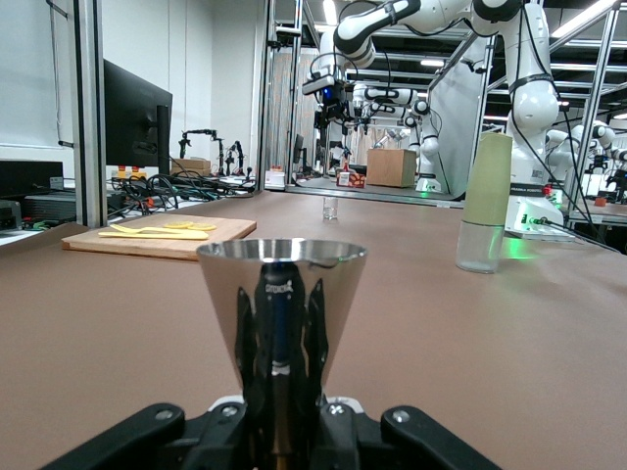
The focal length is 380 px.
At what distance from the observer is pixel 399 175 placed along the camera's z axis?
134.96 inches

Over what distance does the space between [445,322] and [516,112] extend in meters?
0.827

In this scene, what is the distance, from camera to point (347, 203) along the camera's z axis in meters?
1.681

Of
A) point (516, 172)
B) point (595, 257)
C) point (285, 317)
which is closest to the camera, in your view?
point (285, 317)

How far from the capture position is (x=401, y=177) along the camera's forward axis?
342.2cm

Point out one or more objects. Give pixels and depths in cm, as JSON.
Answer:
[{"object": "jigger", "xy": [282, 295], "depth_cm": 9.6}]

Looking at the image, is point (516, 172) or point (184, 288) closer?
point (184, 288)

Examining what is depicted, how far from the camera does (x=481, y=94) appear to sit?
2323mm

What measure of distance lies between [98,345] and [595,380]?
423 millimetres

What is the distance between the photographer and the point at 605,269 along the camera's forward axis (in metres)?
0.735

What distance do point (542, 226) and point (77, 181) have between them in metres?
1.142

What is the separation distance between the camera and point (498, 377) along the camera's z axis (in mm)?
315

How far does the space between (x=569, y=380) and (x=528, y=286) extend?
0.298 meters

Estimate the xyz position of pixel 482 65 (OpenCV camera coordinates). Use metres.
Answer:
(1.009, -1.063, 2.296)

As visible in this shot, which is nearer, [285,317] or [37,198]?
[285,317]

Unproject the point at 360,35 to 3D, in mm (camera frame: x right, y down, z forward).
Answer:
(139, -658, 1218)

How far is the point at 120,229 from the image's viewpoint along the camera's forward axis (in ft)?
2.147

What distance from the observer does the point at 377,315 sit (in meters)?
0.428
